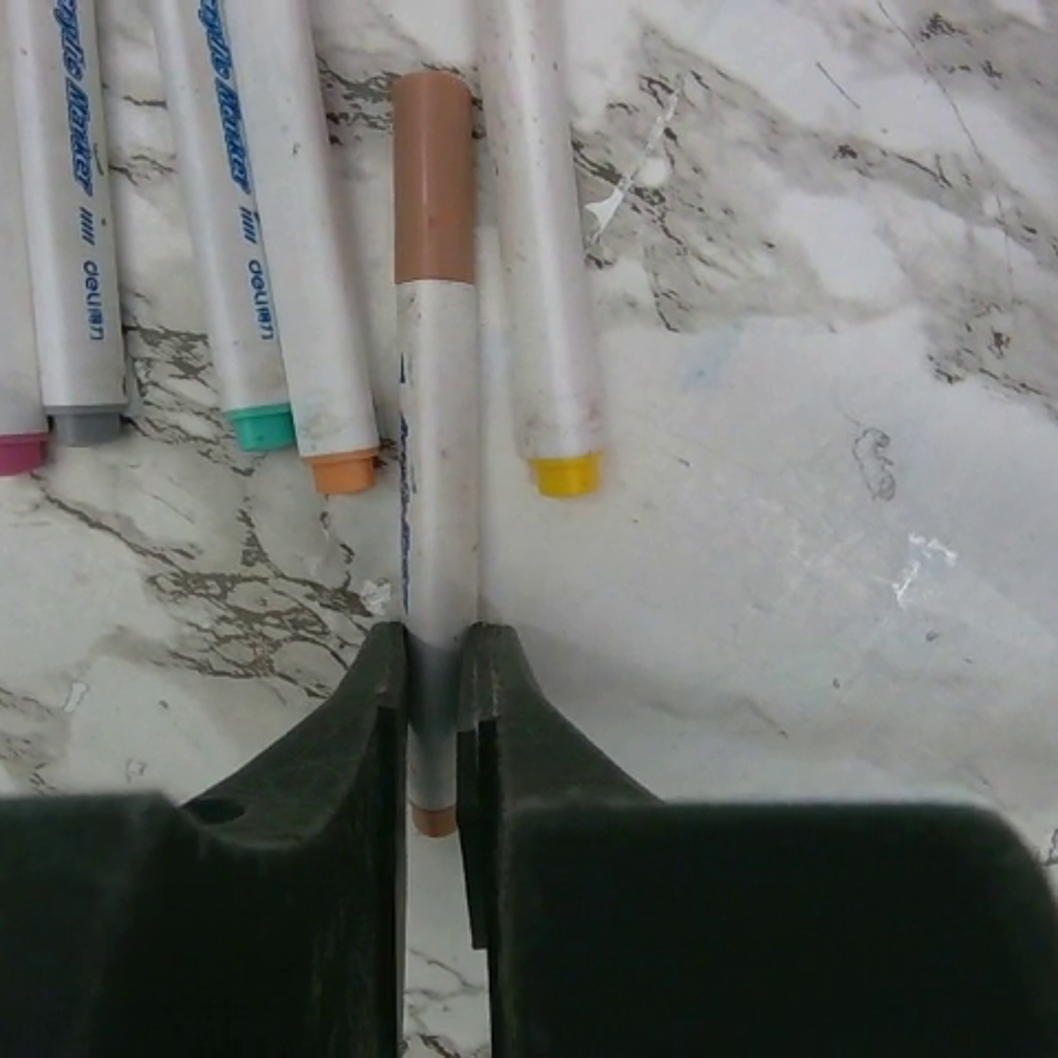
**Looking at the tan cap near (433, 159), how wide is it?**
1.2 cm.

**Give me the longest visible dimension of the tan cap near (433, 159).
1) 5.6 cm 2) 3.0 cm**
2

